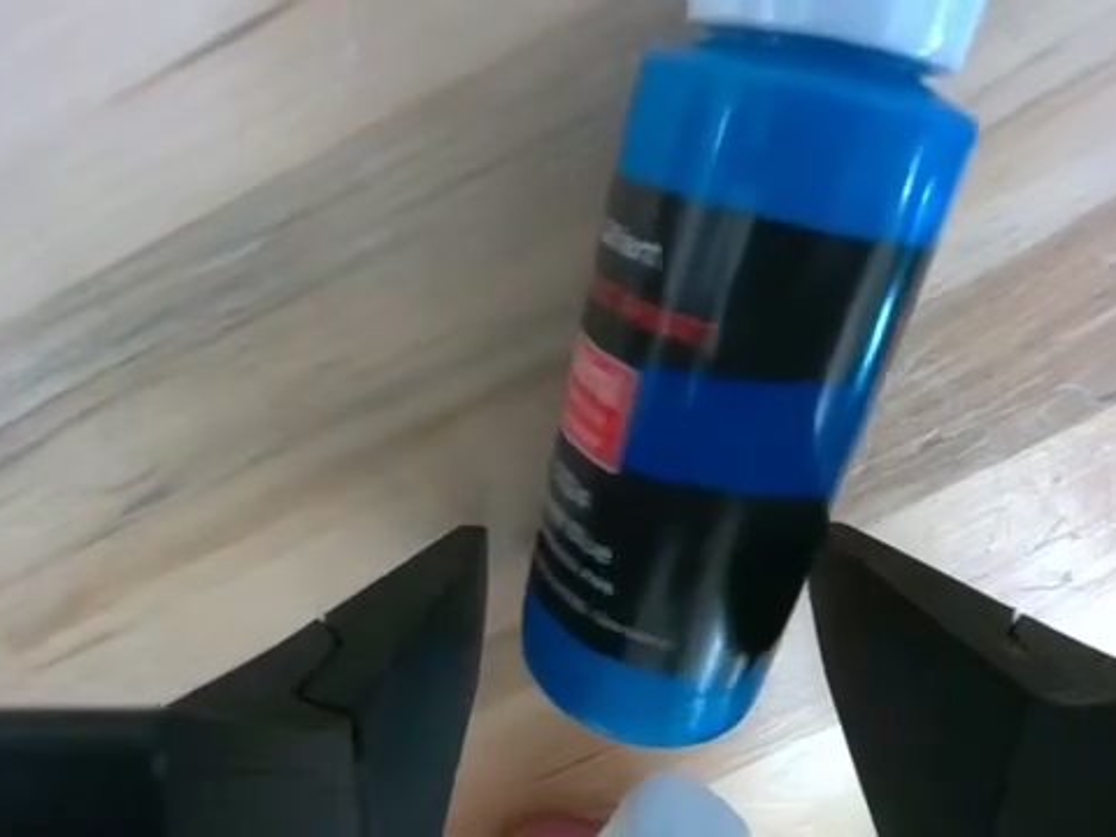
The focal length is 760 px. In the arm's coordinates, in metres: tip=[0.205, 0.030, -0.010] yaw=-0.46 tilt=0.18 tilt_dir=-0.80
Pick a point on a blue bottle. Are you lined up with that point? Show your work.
Blue bottle: pixel (759, 398)
Spot straight below the gripper: (643, 556)
Offset right in the picture: about 0.005 m
Offset up in the picture: about 0.033 m
Picture right, in the arm's axes = (cos(yaw), sin(yaw)) = (cos(-0.46), sin(-0.46)) = (0.896, -0.444)
Picture up, in the arm's axes = (-sin(yaw), cos(yaw)) = (0.444, 0.896)
Move = offset right * picture right + offset up * picture up = 0.005 * (0.896, -0.444) + 0.033 * (0.444, 0.896) = (0.019, 0.027) m
Target = tip + move = (0.205, 0.030) + (0.019, 0.027) = (0.224, 0.057) m
Length of the move = sqrt(0.019^2 + 0.027^2) = 0.033 m
Lined up (within 0.02 m)? 0.033 >= 0.02, so no
